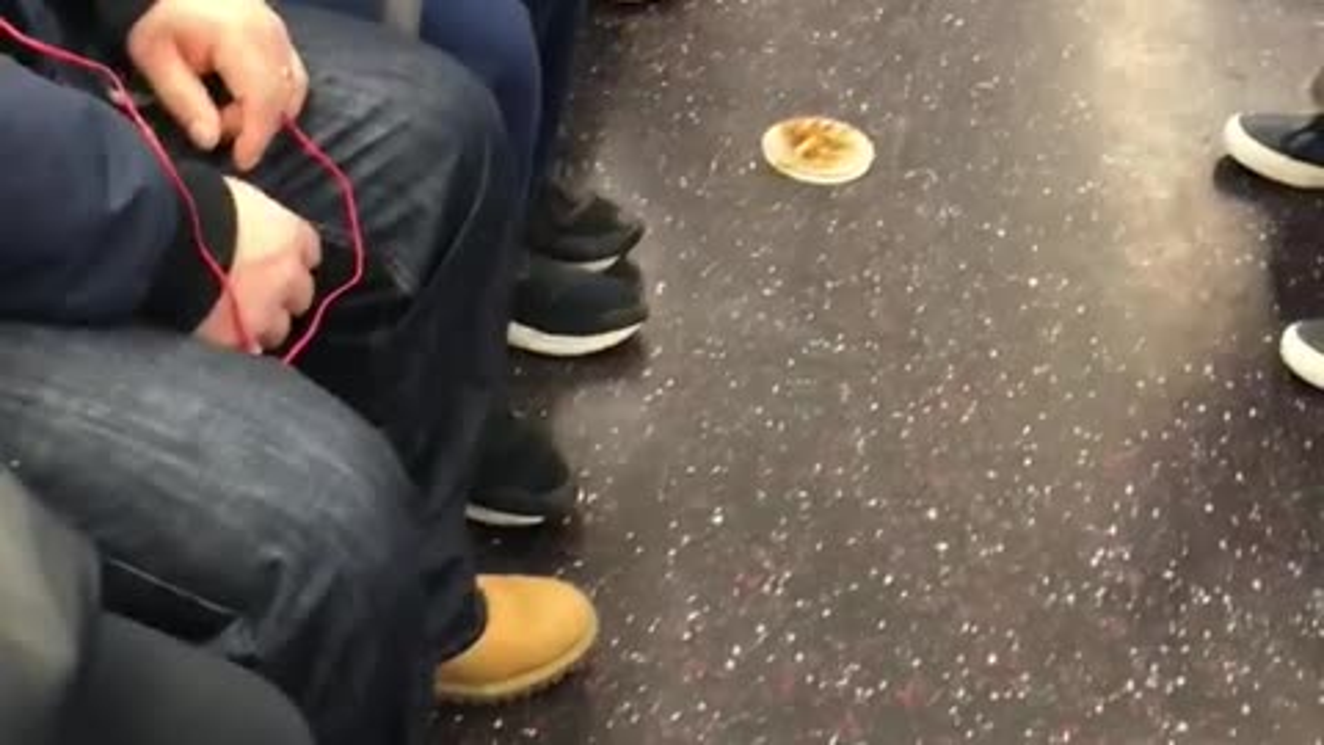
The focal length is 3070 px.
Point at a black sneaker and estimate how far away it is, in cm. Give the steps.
Pixel: (575, 310)
Endpoints: (514, 310), (646, 310)
Size in the image = 646 - 514 = 132 px
True size ≈ 12.2 cm
Depth = focal length × true size / size in the image = 3070 × 12.2 / 132 = 283.7 cm
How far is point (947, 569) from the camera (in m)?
2.653
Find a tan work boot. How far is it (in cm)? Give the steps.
Pixel: (519, 641)
Endpoints: (437, 699), (583, 594)
Size in the image = √((583 - 437)² + (699 - 594)²) = 180 px
True size ≈ 14.4 cm
Depth = focal length × true size / size in the image = 3070 × 14.4 / 180 = 245.6 cm
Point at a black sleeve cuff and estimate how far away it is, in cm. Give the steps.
Pixel: (183, 257)
Endpoints: (172, 326), (216, 172)
Size in the image = √((216 - 172)² + (326 - 172)²) = 160 px
True size ≈ 10.6 cm
Depth = focal length × true size / size in the image = 3070 × 10.6 / 160 = 203.4 cm
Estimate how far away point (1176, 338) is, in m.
2.978
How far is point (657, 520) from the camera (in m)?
2.674
